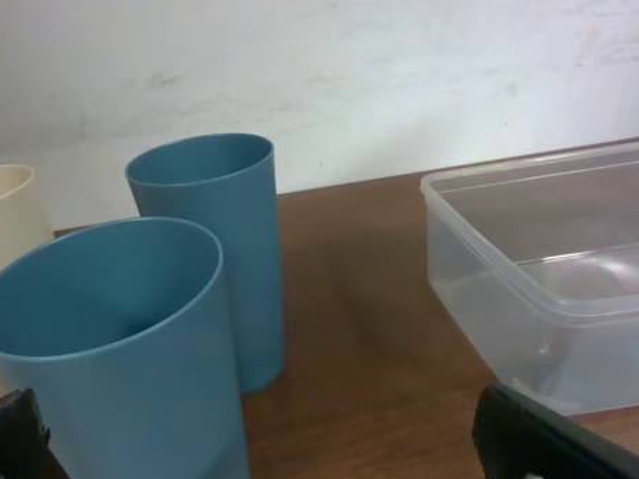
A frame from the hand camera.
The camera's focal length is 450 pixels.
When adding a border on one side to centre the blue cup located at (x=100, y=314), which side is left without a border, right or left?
right
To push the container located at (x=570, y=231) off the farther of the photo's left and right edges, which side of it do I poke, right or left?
right
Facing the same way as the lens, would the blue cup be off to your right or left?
left
